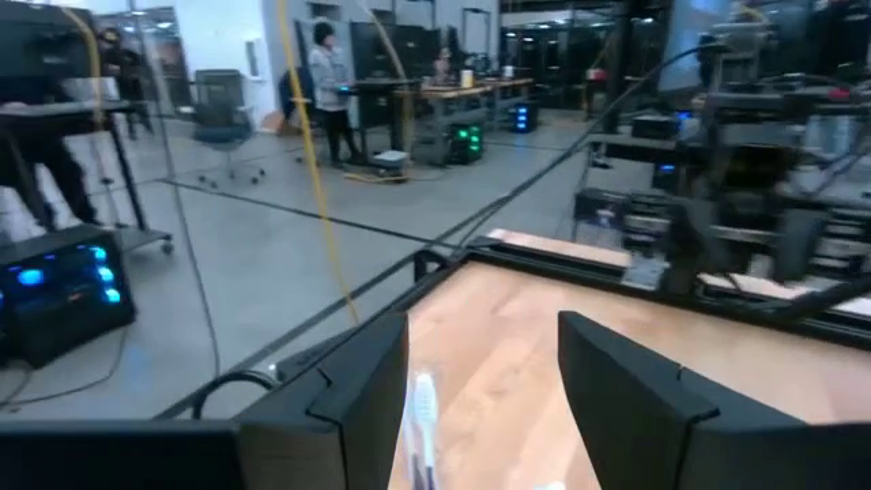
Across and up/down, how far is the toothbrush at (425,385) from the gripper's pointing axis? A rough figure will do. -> 1 in left, 4 in down
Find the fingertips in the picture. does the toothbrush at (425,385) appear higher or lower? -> lower
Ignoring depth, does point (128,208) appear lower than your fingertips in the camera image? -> no
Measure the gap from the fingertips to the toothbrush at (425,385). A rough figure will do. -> about 6 in
